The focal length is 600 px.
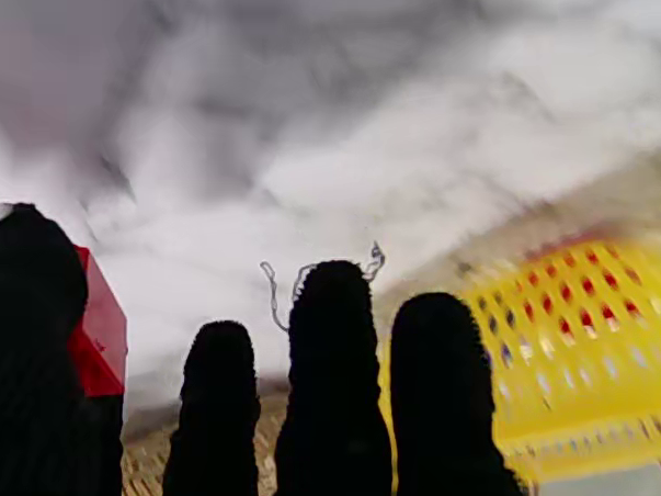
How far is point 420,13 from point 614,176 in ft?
0.36

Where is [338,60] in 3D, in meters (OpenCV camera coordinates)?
(0.001, -0.040, 0.135)

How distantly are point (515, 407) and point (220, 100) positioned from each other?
0.471 feet

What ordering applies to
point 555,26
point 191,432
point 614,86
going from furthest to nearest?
point 614,86 → point 555,26 → point 191,432

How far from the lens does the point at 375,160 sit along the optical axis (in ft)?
0.56

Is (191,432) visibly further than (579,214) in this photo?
No

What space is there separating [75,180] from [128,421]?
27.7cm

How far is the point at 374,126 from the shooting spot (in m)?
0.16

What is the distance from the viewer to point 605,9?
14.2 cm

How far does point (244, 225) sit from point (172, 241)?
24 millimetres

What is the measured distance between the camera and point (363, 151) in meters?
0.17

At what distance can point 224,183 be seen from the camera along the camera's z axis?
0.16 meters

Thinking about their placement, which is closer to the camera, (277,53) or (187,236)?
(277,53)

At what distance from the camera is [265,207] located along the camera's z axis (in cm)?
18.1

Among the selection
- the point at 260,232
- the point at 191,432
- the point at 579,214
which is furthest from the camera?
the point at 579,214

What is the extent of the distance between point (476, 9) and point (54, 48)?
3.33 inches

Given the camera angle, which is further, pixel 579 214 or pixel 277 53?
pixel 579 214

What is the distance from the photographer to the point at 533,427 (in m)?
0.21

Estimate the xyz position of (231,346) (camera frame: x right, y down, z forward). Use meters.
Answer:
(-0.023, 0.023, 0.136)

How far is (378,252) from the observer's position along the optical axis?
224 millimetres

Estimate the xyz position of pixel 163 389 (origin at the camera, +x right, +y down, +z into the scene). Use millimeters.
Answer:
(-94, 80, 326)

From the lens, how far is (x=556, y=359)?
0.705 feet
